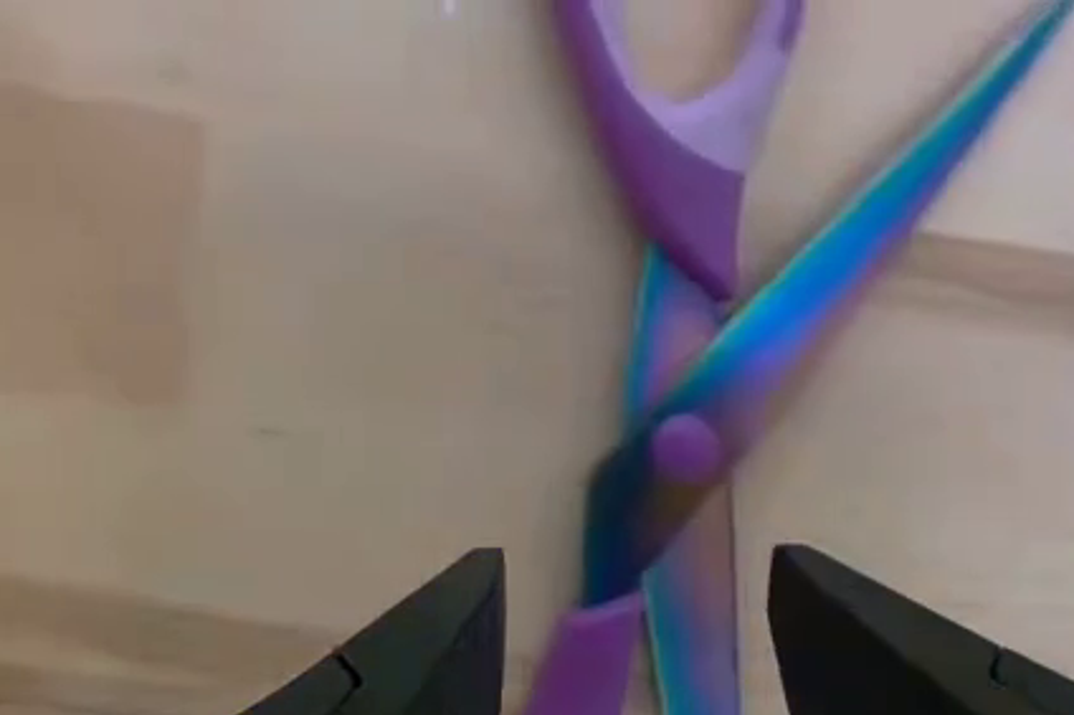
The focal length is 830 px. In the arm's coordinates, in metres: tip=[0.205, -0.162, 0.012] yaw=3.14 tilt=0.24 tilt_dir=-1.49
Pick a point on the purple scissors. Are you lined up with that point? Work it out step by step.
Purple scissors: at (672, 483)
Going straight down, the gripper lands at: (649, 552)
Gap right in the picture ≈ 0.004 m
Gap up in the picture ≈ 0.011 m
Picture right, in the arm's axes = (cos(yaw), sin(yaw)) = (cos(3.14), sin(3.14)) = (-1.000, 0.002)
Picture up, in the arm's axes = (-sin(yaw), cos(yaw)) = (-0.002, -1.000)
Move = gap right · picture right + gap up · picture up = 0.004 · (-1.000, 0.002) + 0.011 · (-0.002, -1.000) = (-0.004, -0.011) m
Goal = tip + move = (0.205, -0.162) + (-0.004, -0.011) = (0.201, -0.173) m
Length of the move = √((-0.004)² + (-0.011)²) = 0.012 m
Lined up (within 0.02 m)? 0.012 < 0.02, so yes
